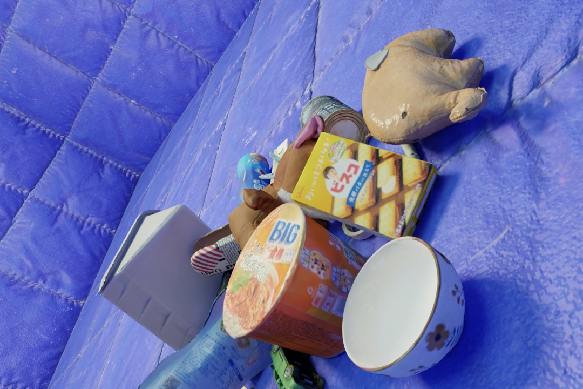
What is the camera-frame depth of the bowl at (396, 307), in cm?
40.7
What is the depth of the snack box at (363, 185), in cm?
53.8
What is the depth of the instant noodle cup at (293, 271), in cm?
53.5
